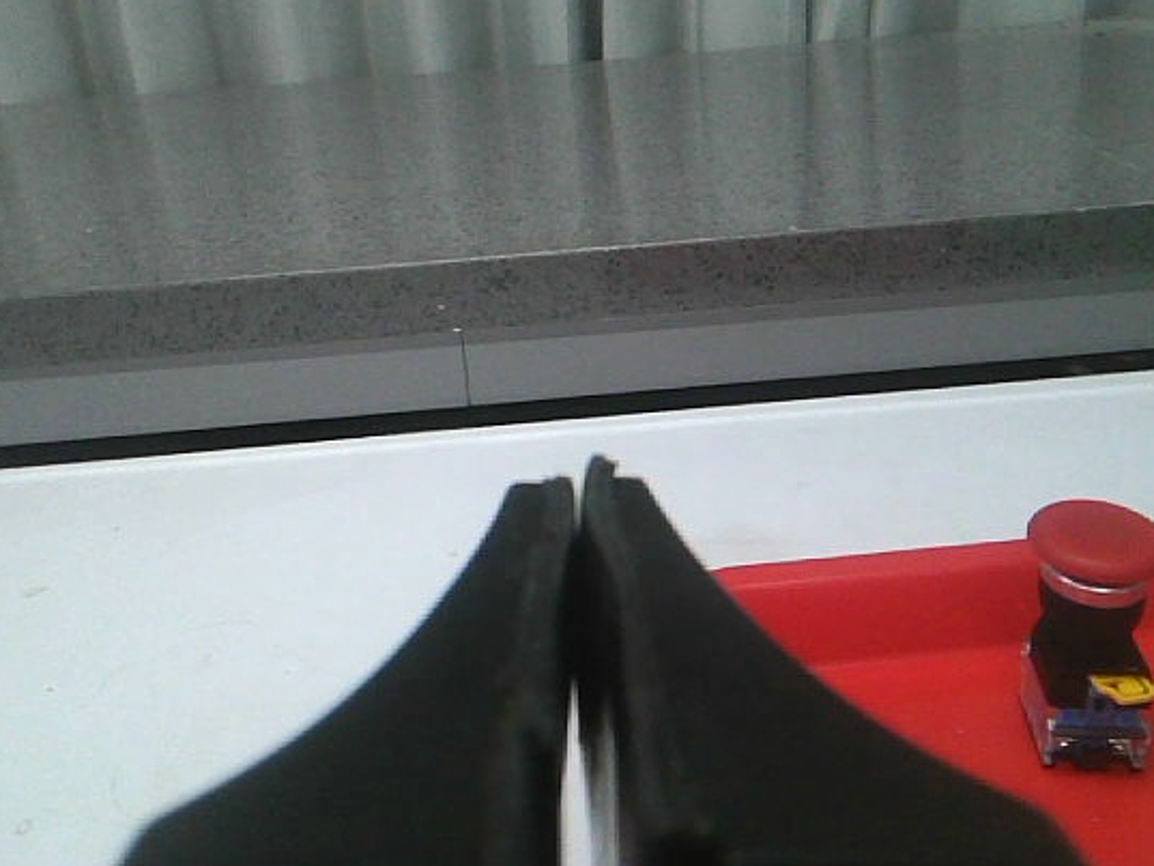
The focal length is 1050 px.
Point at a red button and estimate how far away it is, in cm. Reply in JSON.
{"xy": [1090, 632], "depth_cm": 32.3}
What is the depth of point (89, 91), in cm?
109.8
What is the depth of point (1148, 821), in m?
0.312
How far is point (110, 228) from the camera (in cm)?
64.3
